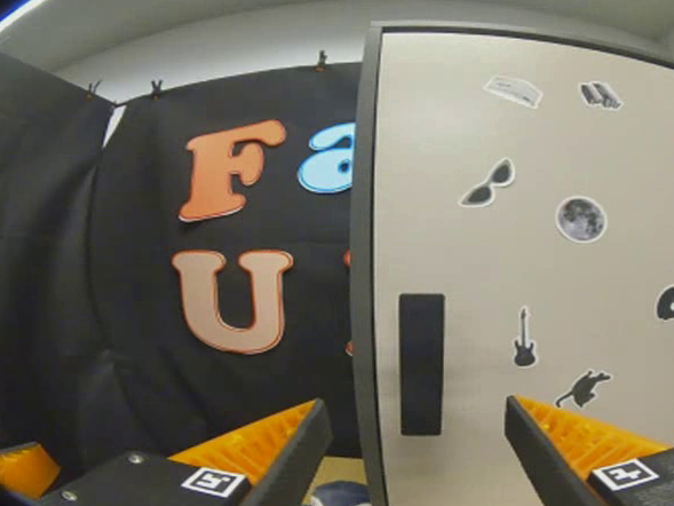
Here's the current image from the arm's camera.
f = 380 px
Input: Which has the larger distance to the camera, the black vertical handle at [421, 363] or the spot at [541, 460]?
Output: The black vertical handle at [421, 363].
